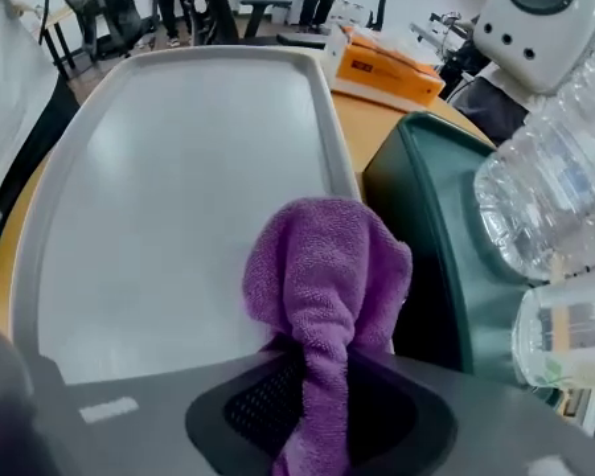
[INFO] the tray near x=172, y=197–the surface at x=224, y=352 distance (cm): 11.0
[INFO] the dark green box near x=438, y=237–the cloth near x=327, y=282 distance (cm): 6.4
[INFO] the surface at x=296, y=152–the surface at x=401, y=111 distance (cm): 20.6
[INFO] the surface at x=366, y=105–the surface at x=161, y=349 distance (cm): 33.3
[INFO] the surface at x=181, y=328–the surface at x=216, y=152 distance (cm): 13.0
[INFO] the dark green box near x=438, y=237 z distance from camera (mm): 88
